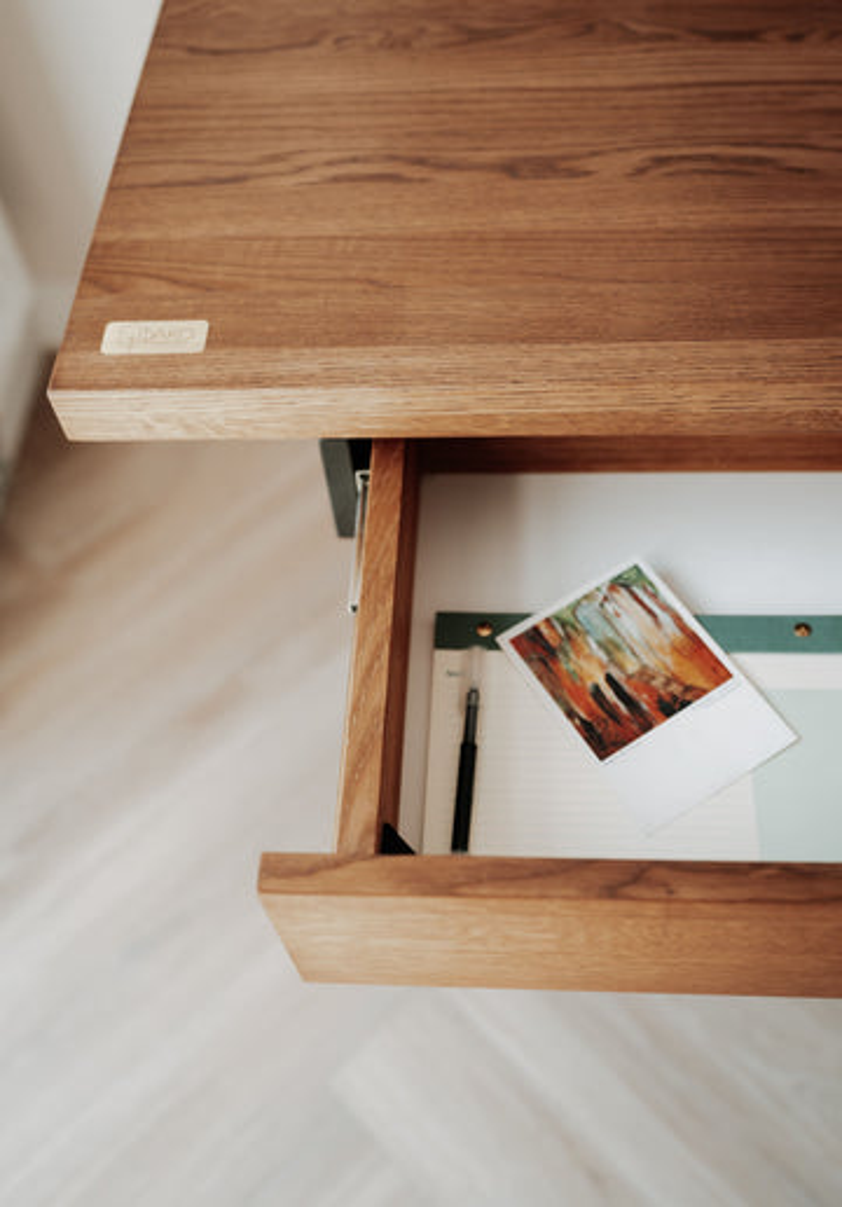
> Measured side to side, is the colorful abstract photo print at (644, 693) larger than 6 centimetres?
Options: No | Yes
Yes
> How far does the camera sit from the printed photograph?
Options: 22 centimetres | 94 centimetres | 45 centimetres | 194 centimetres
94 centimetres
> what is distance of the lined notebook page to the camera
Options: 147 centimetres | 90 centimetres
90 centimetres
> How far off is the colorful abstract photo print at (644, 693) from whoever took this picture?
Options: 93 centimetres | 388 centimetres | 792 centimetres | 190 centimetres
93 centimetres
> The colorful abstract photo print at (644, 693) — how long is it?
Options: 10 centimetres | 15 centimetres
15 centimetres
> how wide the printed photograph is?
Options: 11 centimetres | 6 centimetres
11 centimetres
